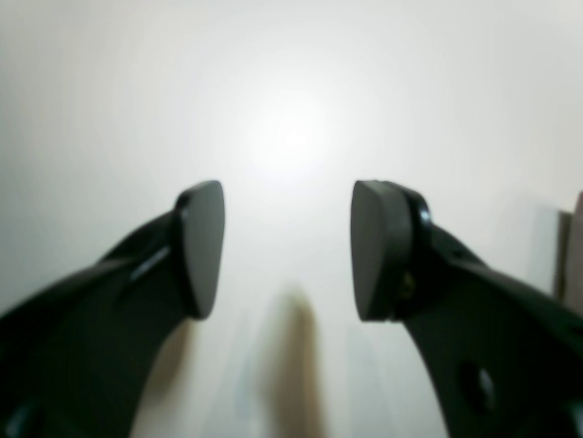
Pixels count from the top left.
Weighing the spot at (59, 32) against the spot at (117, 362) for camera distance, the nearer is the spot at (117, 362).
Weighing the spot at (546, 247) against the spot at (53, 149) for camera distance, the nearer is the spot at (53, 149).
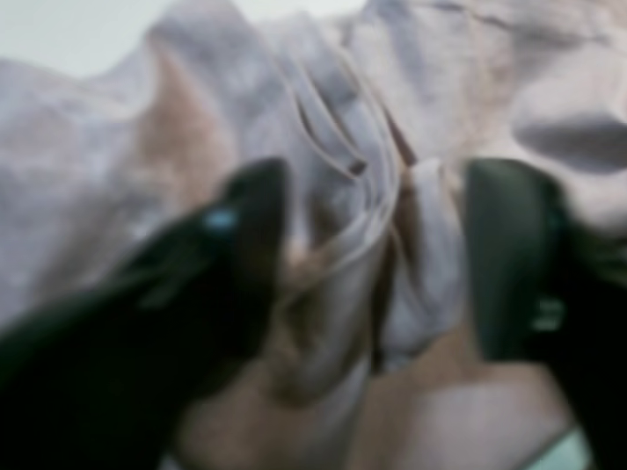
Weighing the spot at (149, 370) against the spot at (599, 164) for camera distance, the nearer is the spot at (149, 370).
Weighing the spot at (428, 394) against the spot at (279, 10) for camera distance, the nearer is the spot at (428, 394).
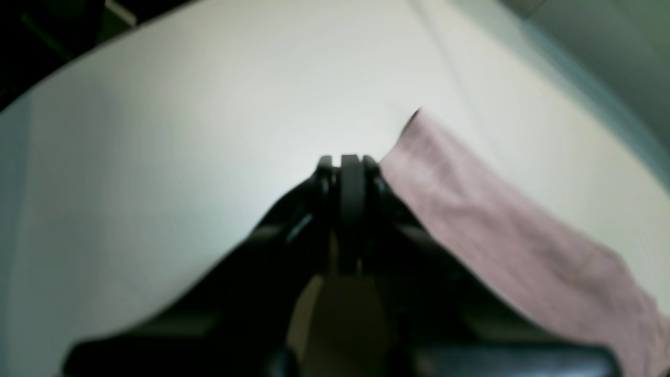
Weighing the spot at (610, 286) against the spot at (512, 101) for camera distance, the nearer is the spot at (610, 286).
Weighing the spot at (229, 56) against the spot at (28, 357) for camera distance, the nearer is the spot at (28, 357).
